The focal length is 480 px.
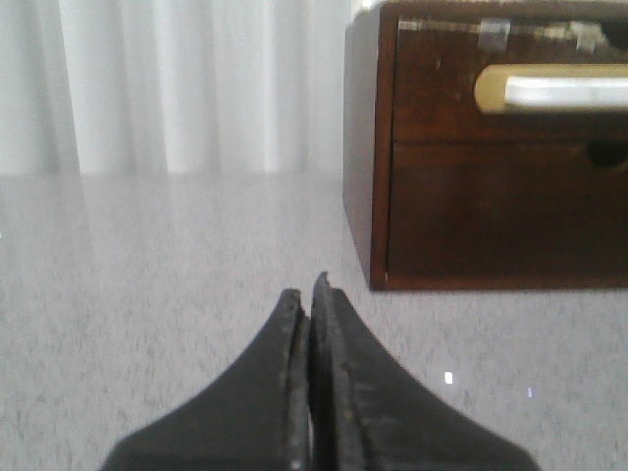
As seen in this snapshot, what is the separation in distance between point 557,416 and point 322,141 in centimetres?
59.7

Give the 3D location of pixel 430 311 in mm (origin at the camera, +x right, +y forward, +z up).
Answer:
(85, 355, -72)

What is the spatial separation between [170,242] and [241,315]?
178 millimetres

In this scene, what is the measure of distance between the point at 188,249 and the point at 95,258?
8.5 cm

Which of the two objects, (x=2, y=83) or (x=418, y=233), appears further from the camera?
(x=2, y=83)

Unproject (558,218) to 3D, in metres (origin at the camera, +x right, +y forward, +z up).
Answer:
(0.184, 0.365, -0.004)

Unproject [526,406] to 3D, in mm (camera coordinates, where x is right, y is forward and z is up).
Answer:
(113, 260, -103)

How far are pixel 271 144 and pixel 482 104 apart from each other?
1.615ft

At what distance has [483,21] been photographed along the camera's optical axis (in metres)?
0.322

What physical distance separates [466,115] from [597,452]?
216 mm

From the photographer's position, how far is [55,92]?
75.9 centimetres

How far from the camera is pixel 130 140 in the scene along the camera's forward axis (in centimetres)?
78.4

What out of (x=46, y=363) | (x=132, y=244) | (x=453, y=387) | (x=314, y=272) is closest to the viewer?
(x=453, y=387)

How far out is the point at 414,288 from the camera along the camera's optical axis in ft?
1.248

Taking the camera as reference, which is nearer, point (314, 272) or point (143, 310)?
point (143, 310)

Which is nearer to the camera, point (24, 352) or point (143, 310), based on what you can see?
point (24, 352)

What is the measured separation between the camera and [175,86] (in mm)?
754

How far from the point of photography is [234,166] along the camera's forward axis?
80.1 cm

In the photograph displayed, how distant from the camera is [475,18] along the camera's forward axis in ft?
1.053

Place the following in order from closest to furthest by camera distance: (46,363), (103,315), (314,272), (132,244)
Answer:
(46,363)
(103,315)
(314,272)
(132,244)

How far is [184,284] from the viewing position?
40.0 centimetres

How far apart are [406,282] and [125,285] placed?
0.758 feet

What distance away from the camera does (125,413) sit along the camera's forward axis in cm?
25.4
